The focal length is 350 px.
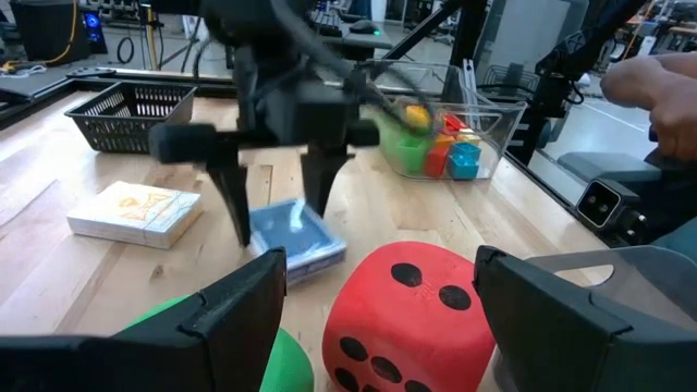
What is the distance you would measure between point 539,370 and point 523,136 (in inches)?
33.01

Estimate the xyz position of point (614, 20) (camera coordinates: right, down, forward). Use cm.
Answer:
(51.2, -34.9, 68.0)

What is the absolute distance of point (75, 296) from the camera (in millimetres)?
256

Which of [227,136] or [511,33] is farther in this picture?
[511,33]

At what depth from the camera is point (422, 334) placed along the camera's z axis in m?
0.160

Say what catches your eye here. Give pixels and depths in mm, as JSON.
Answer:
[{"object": "pack", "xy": [296, 245], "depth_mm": 283}]

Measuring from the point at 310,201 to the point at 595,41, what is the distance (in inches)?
28.85

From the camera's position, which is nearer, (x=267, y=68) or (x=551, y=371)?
(x=551, y=371)

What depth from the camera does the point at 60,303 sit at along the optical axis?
24.9 cm

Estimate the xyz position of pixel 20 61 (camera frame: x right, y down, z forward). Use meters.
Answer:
(-3.581, -1.489, 3.778)

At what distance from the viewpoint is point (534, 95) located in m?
0.807

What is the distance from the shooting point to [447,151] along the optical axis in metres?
0.473

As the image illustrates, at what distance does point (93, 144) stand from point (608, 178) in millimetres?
621

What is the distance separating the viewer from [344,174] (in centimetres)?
46.4

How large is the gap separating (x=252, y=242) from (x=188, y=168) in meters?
0.197

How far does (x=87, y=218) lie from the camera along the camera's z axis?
30.3 centimetres

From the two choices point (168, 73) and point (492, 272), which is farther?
point (168, 73)

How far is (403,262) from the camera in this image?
0.658ft
